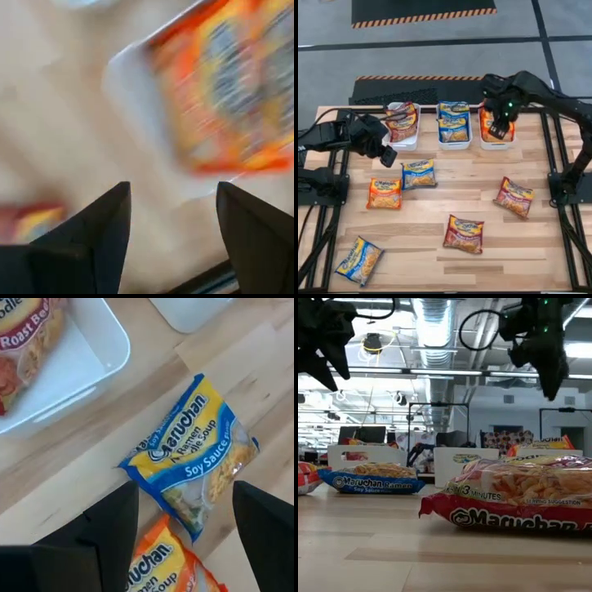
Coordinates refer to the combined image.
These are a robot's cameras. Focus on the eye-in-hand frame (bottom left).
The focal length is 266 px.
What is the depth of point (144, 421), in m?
0.297
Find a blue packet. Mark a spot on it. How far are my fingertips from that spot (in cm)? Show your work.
Where the fingertips would meet: pixel (186, 494), depth: about 11.0 cm
Blue packet: pixel (189, 457), depth: about 26.5 cm
Forward = object depth - fingertip depth = 26.5 - 11.0 = 15.5 cm
Right of the fingertips: about 1.8 cm
Down from the fingertips: about -1.0 cm
Total distance = sqrt(forward^2 + right^2 + down^2) = sqrt(15.5^2 + 1.8^2 + (-1.0)^2) = 15.6 cm
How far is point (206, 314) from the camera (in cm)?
29.0
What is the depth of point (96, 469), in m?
0.273
